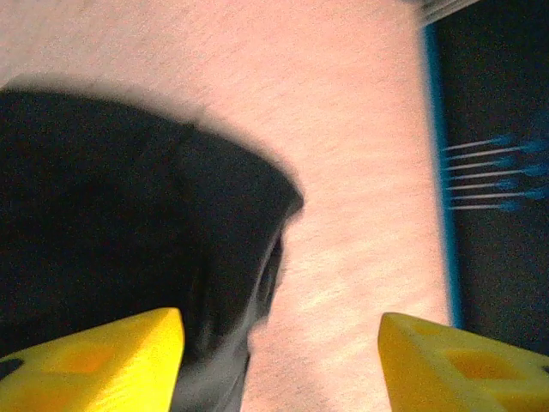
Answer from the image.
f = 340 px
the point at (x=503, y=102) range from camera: 53.3 cm.
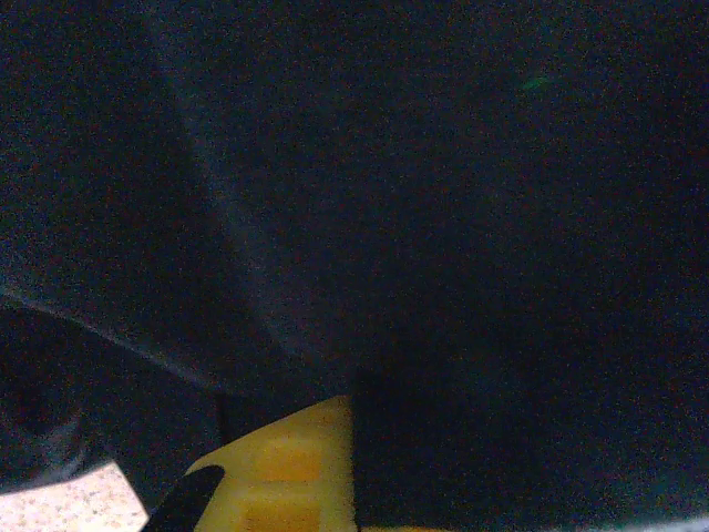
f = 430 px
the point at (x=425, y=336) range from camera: 6.9 cm.
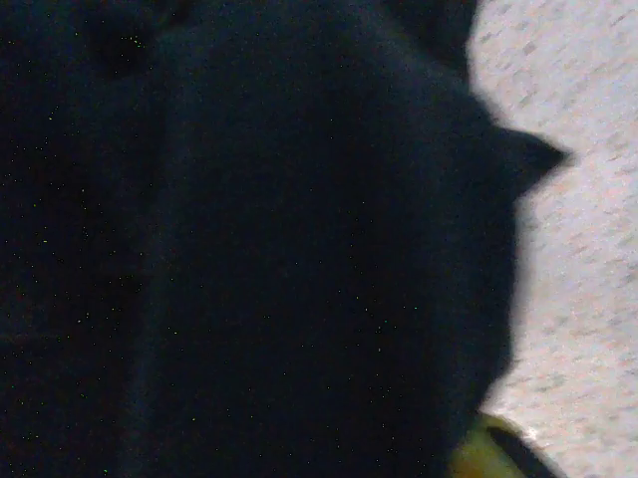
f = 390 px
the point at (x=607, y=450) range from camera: 12.3 cm.
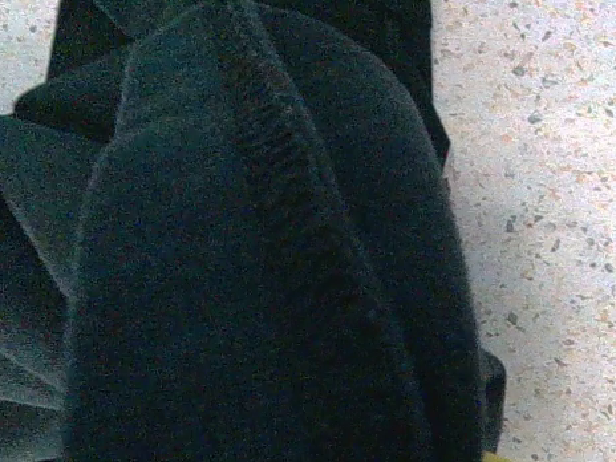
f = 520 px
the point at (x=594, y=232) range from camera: 16.2 cm.
